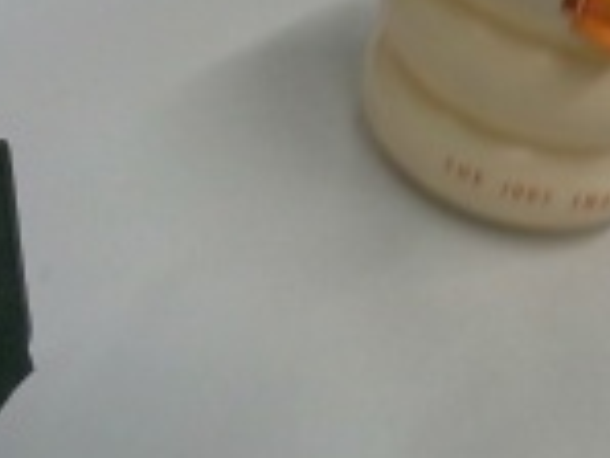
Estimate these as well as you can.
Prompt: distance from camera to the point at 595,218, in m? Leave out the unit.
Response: 0.256

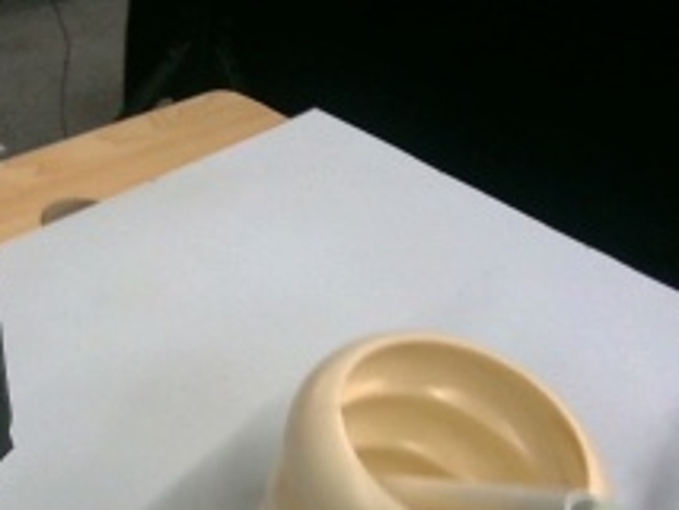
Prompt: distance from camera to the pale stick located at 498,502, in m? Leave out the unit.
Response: 0.196

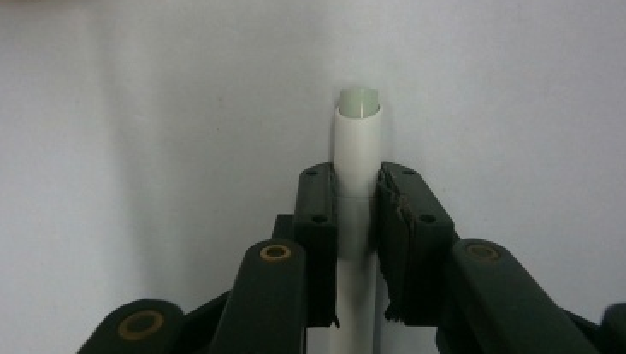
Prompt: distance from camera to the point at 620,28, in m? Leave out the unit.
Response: 0.098

